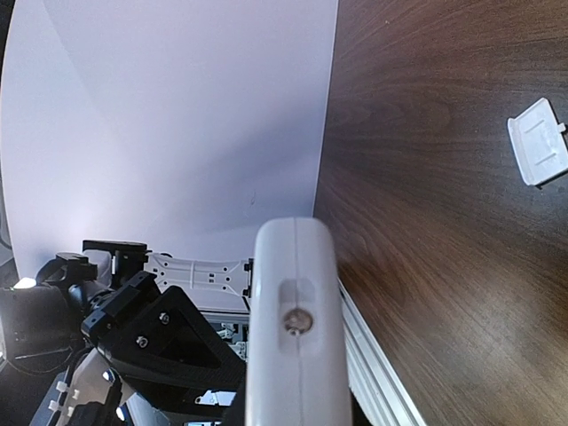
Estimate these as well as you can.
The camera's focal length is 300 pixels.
- How far back from the lens is the point at [122, 159]?
- 26.2 inches
- I'd like the distance from the camera to the point at [297, 180].
- 29.1 inches
- Tell me the distance between the camera and the point at [135, 234].
- 28.5 inches
- what's the real distance the point at [194, 209] to the point at [297, 180]
- 10.5 inches
- camera distance: the point at [131, 375] less than the point at [187, 115]?
- yes
